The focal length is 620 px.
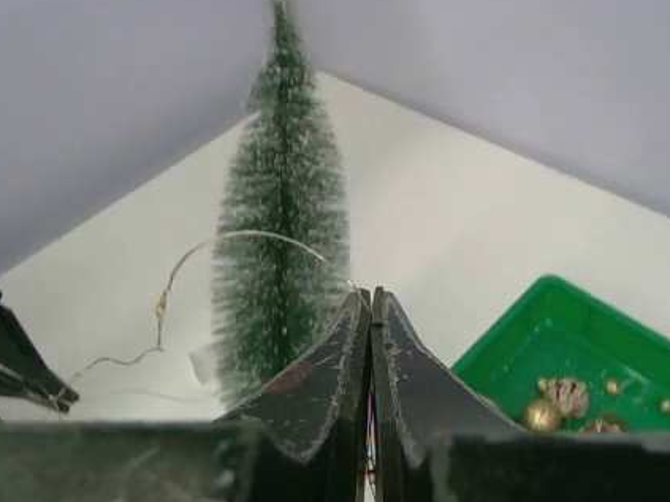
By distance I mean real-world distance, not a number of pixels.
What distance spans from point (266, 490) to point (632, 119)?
2.643 feet

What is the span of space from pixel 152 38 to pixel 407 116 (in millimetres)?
405

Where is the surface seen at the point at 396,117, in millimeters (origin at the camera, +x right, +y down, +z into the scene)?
(100, -214, 985)

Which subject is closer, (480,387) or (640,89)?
(480,387)

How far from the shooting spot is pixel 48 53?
84.4 centimetres

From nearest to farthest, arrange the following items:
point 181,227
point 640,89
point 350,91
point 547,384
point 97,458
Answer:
point 97,458 → point 547,384 → point 640,89 → point 181,227 → point 350,91

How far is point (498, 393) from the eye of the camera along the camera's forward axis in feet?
2.072

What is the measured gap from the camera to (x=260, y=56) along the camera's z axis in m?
1.096

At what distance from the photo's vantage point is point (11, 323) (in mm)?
360

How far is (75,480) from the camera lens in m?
0.034

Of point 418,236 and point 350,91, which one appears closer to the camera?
point 418,236

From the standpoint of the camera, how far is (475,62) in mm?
854

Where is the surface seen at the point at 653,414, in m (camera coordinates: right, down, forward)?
(0.311, 0.160, 0.586)

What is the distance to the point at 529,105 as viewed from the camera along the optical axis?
0.831 m

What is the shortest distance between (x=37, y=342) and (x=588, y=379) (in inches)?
24.98

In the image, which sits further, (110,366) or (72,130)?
(72,130)

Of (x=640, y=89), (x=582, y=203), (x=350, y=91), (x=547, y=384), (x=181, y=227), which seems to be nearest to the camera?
(x=547, y=384)

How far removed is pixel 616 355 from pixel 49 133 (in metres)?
0.793

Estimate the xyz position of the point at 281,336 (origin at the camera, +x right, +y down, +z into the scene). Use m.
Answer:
(-0.043, 0.070, 0.522)

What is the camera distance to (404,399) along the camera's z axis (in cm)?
8.6

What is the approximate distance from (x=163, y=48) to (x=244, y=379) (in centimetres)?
62.3

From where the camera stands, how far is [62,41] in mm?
851

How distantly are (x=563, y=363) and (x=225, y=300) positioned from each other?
0.357 m
